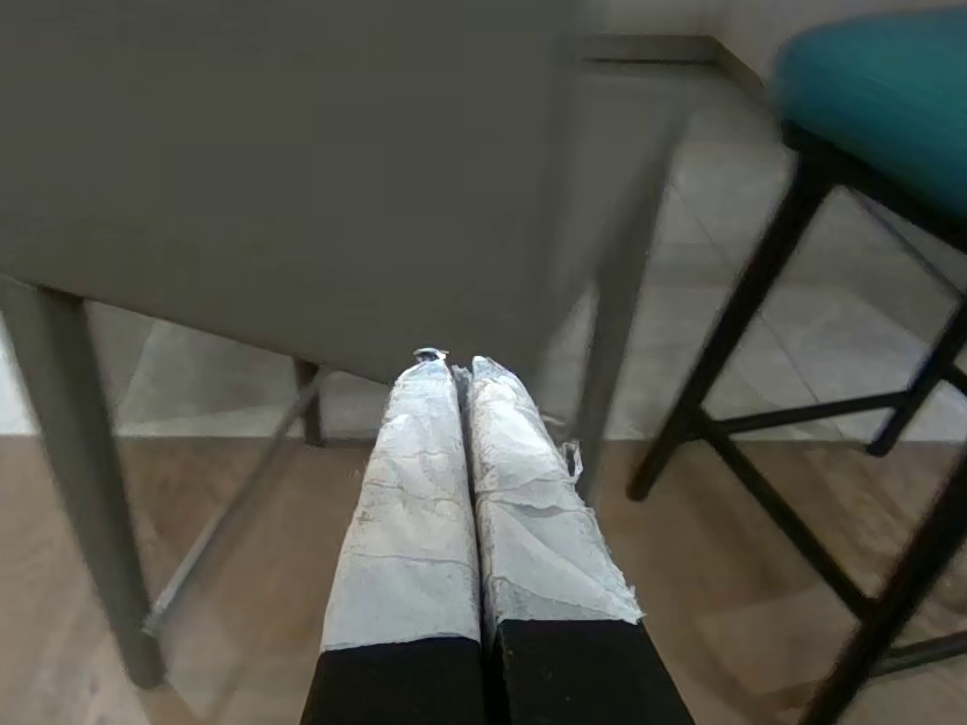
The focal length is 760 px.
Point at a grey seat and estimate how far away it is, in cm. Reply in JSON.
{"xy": [333, 176], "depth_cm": 32.6}
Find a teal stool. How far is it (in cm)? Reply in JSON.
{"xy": [953, 108], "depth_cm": 51.8}
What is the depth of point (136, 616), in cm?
72.7
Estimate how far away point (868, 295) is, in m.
1.425
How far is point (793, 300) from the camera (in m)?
1.407
